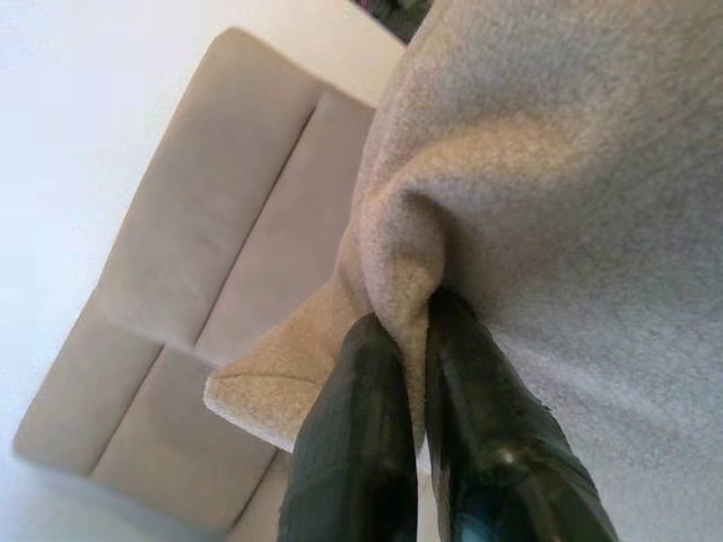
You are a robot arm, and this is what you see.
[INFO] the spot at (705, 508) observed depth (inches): 3.9
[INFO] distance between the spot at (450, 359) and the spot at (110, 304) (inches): 37.2
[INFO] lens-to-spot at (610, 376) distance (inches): 3.5
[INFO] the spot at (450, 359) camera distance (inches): 2.8
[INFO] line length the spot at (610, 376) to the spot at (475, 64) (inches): 2.5
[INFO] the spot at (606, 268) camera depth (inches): 2.9
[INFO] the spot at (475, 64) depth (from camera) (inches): 2.7
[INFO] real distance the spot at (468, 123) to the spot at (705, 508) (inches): 3.9
